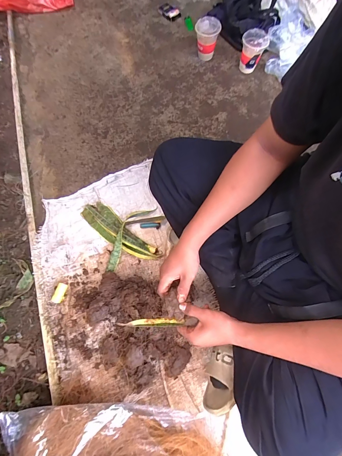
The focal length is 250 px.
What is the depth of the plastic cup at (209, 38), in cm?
92.7
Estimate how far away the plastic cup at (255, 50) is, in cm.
90.2
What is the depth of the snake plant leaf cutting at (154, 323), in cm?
49.2
